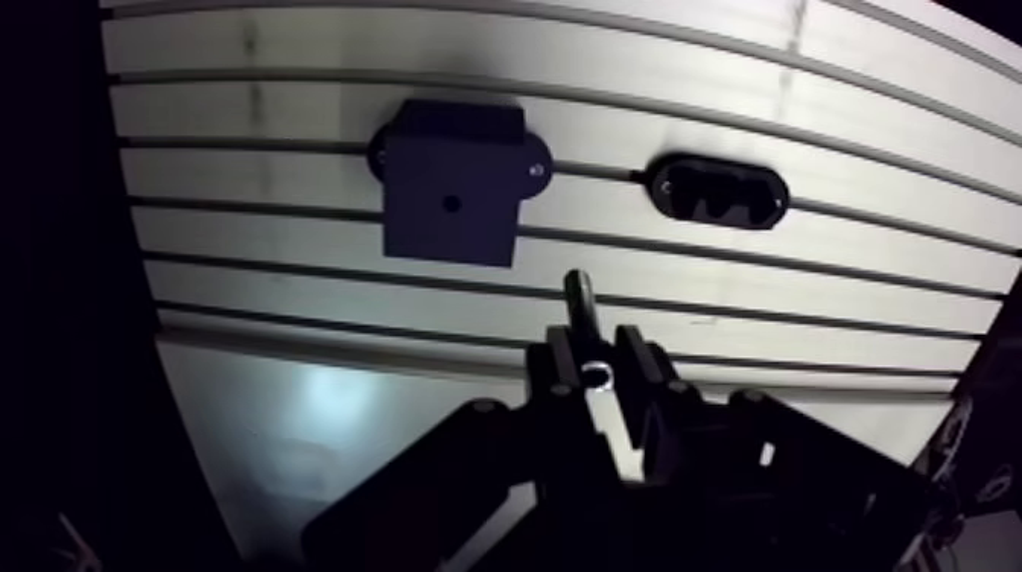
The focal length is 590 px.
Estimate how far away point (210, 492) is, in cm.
58.3
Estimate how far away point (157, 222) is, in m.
0.406
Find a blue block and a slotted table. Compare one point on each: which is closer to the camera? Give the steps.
Blue block: at (452, 184), depth ≈ 30.7 cm
Slotted table: at (852, 291), depth ≈ 41.3 cm
Depths: 30.7 < 41.3
Answer: blue block
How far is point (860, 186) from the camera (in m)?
0.361
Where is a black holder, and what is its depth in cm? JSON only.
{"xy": [718, 190], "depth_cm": 35.5}
